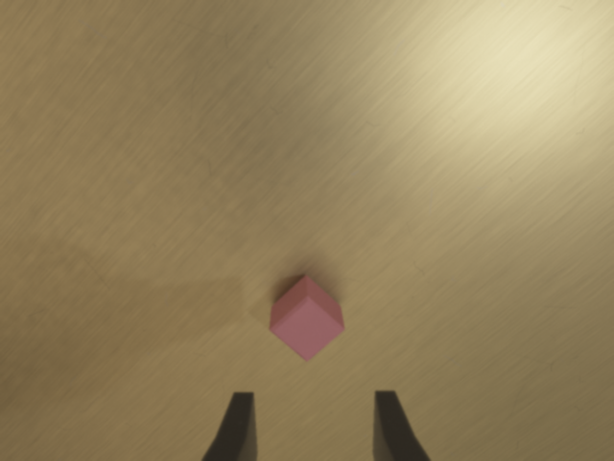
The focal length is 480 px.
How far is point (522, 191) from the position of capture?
0.21 meters

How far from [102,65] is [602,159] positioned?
0.683 feet

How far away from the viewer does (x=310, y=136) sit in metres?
0.20

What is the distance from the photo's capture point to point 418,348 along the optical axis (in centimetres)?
23.4

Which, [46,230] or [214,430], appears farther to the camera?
[214,430]

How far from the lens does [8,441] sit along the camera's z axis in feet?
0.81

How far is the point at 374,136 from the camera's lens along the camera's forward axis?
19.9 centimetres

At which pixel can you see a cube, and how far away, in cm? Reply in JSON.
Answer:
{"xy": [306, 319], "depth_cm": 20.1}

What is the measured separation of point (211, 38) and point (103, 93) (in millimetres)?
48

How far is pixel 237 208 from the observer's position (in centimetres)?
20.8

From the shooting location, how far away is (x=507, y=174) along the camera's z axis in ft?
0.67

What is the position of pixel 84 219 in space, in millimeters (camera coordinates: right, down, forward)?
(-96, -5, 208)

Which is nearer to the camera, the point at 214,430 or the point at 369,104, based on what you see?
the point at 369,104

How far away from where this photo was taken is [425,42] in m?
0.19

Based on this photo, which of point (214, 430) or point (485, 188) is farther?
point (214, 430)

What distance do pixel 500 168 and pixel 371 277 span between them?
7.2cm

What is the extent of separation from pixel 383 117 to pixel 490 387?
147 mm

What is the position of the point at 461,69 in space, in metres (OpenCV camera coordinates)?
(0.061, -0.063, 0.190)
